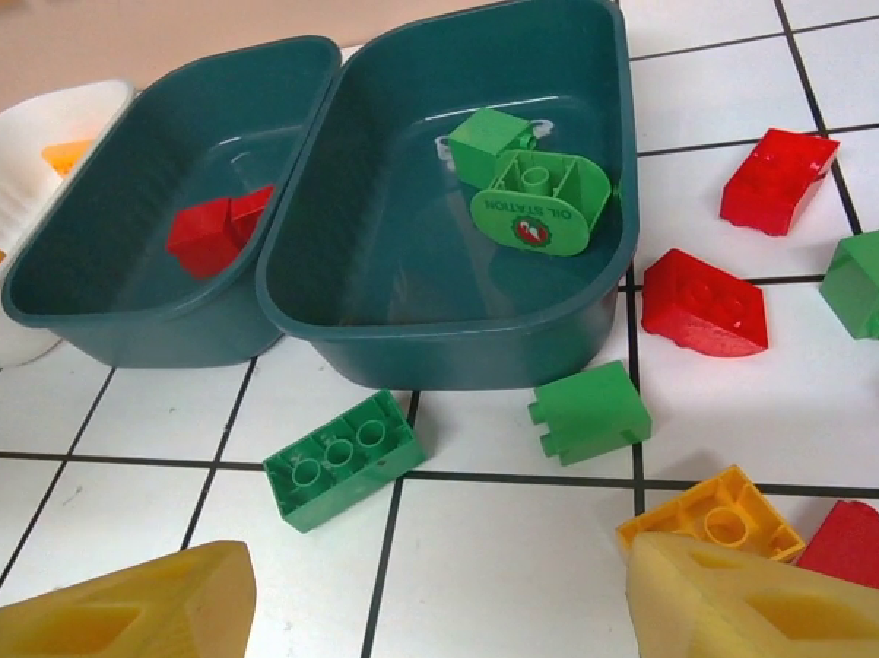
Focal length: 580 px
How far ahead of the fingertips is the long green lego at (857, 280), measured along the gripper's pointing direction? 14.5 centimetres
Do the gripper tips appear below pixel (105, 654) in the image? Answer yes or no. no
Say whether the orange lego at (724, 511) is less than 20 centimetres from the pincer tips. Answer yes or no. yes
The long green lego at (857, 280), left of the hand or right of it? right
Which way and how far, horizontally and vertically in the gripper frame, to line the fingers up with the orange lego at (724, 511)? right: 9.9 centimetres and down: 6.0 centimetres
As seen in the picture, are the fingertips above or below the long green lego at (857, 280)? below
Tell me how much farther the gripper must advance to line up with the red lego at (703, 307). 15.0 centimetres
